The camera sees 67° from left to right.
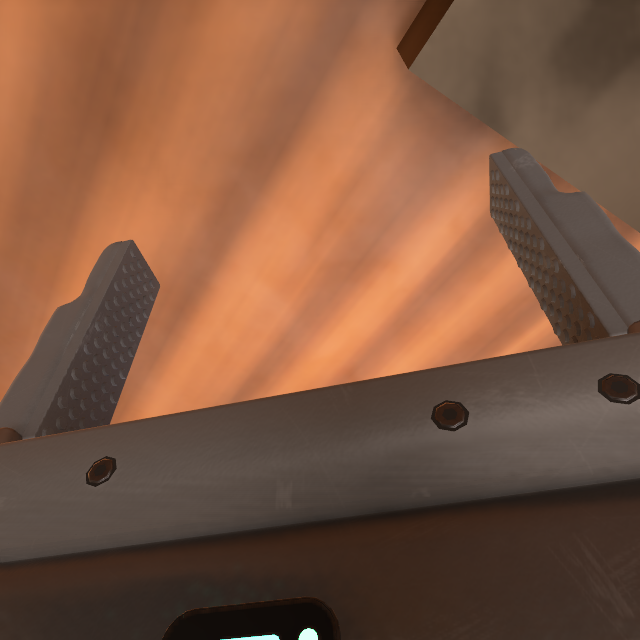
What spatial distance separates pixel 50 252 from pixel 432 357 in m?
0.188

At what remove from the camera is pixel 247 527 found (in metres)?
0.060

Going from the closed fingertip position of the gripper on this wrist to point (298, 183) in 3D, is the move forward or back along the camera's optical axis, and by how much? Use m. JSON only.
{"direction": "forward", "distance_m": 0.035}

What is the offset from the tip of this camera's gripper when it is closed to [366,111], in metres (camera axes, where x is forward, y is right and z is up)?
(0.018, 0.020, 0.044)

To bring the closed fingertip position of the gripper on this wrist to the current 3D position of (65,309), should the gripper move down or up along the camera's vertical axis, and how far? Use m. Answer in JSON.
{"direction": "down", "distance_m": 0.027}

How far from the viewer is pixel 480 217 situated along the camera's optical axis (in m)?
0.199

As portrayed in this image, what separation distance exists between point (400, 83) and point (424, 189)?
0.041 metres

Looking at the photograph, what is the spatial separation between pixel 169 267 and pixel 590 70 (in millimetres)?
169

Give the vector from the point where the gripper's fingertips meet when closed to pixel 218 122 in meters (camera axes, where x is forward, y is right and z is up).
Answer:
(0.019, -0.033, 0.040)

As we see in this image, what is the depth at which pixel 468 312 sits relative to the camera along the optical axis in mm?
234

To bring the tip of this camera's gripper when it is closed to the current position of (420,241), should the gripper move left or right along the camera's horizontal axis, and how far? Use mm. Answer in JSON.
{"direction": "right", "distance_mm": 46}

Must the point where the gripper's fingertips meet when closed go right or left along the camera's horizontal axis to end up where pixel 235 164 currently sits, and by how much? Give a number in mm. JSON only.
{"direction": "left", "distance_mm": 28}

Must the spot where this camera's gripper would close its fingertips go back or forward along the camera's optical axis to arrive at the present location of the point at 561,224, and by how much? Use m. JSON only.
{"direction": "back", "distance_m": 0.047}

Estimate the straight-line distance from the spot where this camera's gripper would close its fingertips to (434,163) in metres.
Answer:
0.064

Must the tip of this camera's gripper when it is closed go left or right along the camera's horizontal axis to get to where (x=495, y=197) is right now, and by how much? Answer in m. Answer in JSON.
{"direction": "right", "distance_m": 0.053}

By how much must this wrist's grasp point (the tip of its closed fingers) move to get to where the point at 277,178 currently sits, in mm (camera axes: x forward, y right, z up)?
(34, -13, 25)

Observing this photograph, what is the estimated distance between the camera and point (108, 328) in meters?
0.131

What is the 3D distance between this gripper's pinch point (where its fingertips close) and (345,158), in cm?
4.4

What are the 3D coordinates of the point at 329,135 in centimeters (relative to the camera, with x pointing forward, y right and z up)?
(17.5, 0.3, 6.7)

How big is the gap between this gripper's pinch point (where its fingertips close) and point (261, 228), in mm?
53
